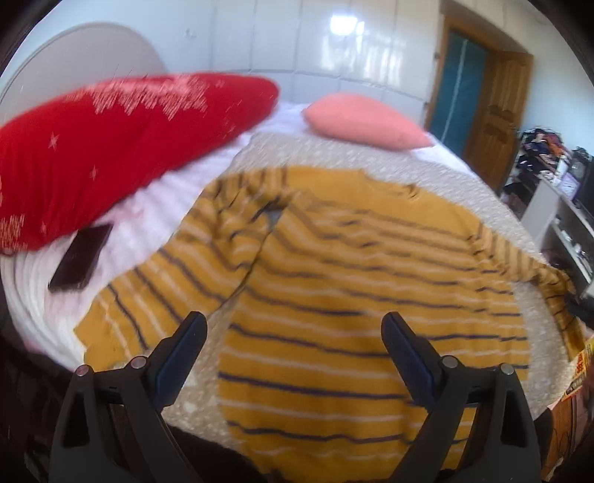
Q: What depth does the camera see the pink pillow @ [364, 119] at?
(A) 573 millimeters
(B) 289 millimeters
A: (A) 573 millimeters
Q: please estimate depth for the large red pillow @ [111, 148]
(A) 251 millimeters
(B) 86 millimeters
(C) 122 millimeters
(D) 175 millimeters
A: (A) 251 millimeters
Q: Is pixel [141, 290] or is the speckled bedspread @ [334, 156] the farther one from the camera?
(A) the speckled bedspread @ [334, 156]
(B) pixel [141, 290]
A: (A) the speckled bedspread @ [334, 156]
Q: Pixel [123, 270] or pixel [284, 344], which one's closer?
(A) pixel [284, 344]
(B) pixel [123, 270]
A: (A) pixel [284, 344]
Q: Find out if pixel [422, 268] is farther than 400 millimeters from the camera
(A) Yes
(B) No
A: (B) No
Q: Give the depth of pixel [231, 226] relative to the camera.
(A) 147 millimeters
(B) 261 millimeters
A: (B) 261 millimeters
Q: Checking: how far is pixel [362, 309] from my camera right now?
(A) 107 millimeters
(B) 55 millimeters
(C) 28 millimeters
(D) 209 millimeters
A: (D) 209 millimeters
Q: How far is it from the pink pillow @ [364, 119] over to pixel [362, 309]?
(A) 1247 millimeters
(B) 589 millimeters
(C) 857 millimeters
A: (B) 589 millimeters
